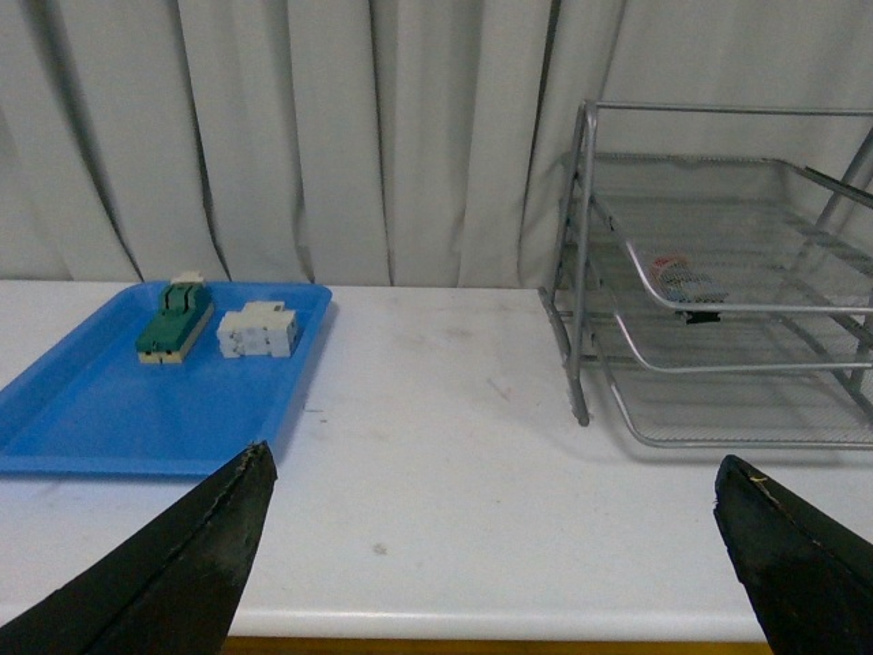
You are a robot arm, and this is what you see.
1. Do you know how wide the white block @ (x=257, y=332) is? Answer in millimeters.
83 mm, roughly.
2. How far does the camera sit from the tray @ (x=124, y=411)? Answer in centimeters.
52.2 cm.
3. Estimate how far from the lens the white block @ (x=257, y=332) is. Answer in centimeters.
58.0 cm, roughly.
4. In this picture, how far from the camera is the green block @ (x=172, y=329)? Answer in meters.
Roughly 0.585 m from the viewpoint.
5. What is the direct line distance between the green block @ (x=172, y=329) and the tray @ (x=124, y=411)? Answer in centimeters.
Just about 10.3 cm.
